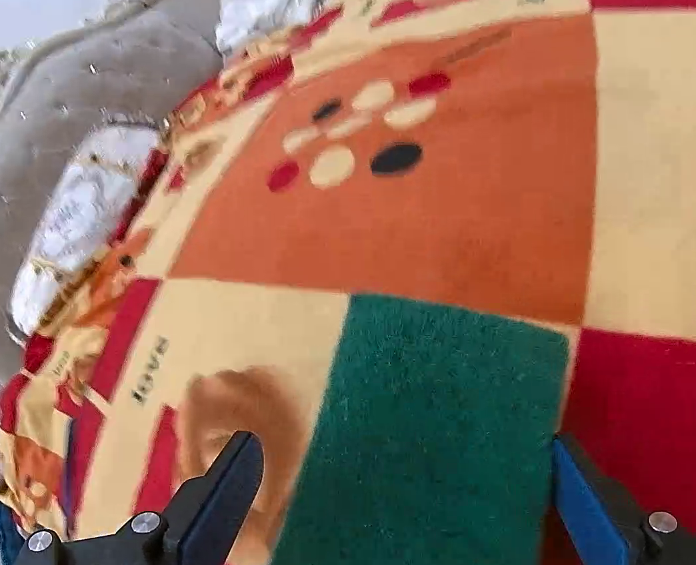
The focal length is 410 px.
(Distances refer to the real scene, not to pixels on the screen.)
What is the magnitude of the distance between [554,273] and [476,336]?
0.06 metres

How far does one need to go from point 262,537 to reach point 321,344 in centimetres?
9.5

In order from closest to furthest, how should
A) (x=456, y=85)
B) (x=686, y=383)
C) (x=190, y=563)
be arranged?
(x=190, y=563) < (x=686, y=383) < (x=456, y=85)

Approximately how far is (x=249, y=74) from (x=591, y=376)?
1005 mm

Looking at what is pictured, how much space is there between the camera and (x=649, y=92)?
156mm

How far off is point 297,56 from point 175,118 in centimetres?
70.3

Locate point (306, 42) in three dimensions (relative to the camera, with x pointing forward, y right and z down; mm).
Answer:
(516, -68, -344)

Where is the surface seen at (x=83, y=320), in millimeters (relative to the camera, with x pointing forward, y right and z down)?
(703, -537, 58)

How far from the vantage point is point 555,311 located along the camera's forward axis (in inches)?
5.30

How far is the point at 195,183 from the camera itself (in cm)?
43.6

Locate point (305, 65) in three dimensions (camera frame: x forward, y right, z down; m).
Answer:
(0.446, -0.058, -0.262)

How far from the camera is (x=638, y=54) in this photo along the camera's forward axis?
0.567ft

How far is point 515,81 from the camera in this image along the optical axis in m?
0.22

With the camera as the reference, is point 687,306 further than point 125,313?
No

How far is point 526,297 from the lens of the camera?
0.14 metres

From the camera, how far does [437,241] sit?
0.18 metres

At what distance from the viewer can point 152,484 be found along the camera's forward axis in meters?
0.22

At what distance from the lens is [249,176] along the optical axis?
349 millimetres

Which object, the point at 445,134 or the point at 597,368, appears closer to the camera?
the point at 597,368

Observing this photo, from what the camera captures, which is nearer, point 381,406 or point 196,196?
point 381,406

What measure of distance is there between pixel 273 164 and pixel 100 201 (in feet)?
2.56

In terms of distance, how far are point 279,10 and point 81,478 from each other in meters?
1.41

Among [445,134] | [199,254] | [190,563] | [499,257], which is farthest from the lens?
[199,254]
